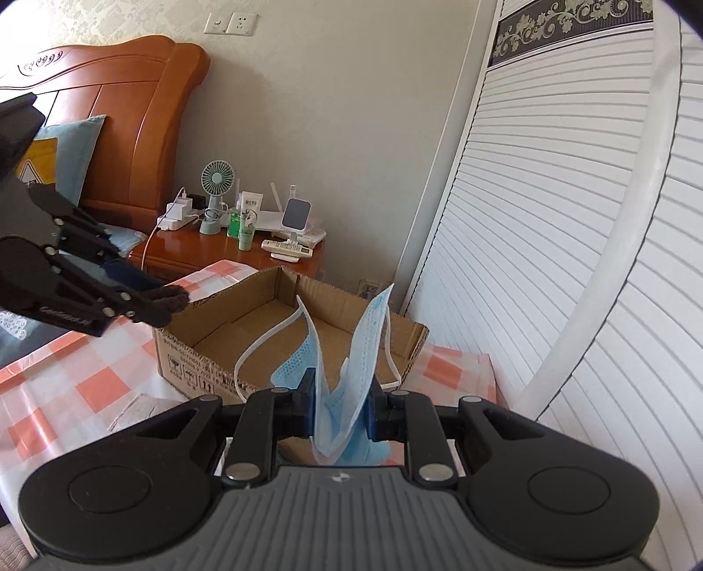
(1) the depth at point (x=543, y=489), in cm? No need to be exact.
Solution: 4 cm
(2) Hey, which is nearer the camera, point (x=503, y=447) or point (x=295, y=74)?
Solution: point (x=503, y=447)
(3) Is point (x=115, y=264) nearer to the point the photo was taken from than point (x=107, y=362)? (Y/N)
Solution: Y
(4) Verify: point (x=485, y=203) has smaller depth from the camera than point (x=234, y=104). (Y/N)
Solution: Y
